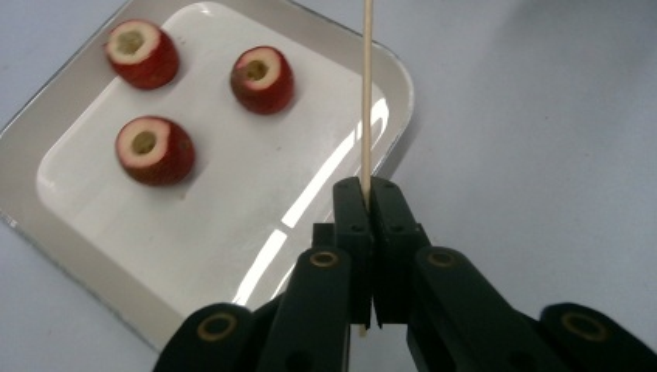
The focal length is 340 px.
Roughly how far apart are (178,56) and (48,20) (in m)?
0.087

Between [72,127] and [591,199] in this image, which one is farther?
[72,127]

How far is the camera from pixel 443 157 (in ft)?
0.500

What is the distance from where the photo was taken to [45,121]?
0.158 meters

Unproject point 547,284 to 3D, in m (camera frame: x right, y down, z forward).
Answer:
(0.088, 0.040, 0.135)

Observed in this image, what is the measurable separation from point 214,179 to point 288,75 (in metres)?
0.058

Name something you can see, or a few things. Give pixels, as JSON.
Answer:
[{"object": "skewer", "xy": [366, 93]}]

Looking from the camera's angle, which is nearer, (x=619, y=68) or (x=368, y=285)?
(x=368, y=285)

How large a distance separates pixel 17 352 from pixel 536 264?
0.717 feet

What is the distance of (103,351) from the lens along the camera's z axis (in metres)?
0.138

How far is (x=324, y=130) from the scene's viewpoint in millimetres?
157

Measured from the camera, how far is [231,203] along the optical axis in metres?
0.150

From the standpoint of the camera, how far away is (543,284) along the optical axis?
135 millimetres

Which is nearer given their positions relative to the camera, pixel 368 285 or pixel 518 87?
pixel 368 285

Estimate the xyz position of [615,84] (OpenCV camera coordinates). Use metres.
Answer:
(0.135, -0.048, 0.157)

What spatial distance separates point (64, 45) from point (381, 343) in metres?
0.224

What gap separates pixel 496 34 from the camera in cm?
16.9

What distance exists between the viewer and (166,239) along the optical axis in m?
0.148
